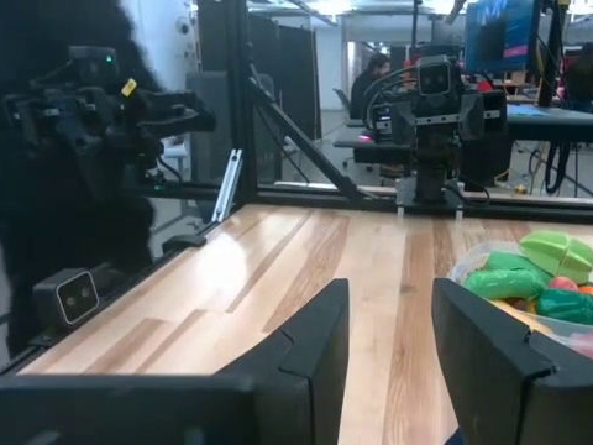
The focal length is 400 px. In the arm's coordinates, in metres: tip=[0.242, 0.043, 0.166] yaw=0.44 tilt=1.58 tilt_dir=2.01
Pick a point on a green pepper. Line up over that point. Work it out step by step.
Green pepper: pixel (570, 307)
Going straight down, the gripper lands: below the picture
Gap right in the picture ≈ 0.193 m
Gap up in the picture ≈ 0.221 m
Picture right, in the arm's axes = (cos(yaw), sin(yaw)) = (cos(0.44), sin(0.44)) = (0.905, 0.426)
Picture up, in the arm's axes = (-sin(yaw), cos(yaw)) = (-0.426, 0.905)
Move = gap right · picture right + gap up · picture up = 0.193 · (0.905, 0.426) + 0.221 · (-0.426, 0.905) = (0.081, 0.282) m
Goal = tip + move = (0.242, 0.043) + (0.081, 0.282) = (0.323, 0.325) m
Distance to move = √(0.081² + 0.282²) = 0.293 m
Lined up already (within 0.02 m)? 0.293 ≥ 0.02, so no
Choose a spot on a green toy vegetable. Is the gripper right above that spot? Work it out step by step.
Green toy vegetable: pixel (496, 284)
Going straight down, the gripper lands: below the picture
Gap right in the picture ≈ 0.134 m
Gap up in the picture ≈ 0.249 m
Picture right, in the arm's axes = (cos(yaw), sin(yaw)) = (cos(0.44), sin(0.44)) = (0.905, 0.426)
Picture up, in the arm's axes = (-sin(yaw), cos(yaw)) = (-0.426, 0.905)
Move = gap right · picture right + gap up · picture up = 0.134 · (0.905, 0.426) + 0.249 · (-0.426, 0.905) = (0.015, 0.282) m
Goal = tip + move = (0.242, 0.043) + (0.015, 0.282) = (0.257, 0.325) m
Distance to move = √(0.015² + 0.282²) = 0.282 m
Lined up (within 0.02 m)? 0.282 ≥ 0.02, so no
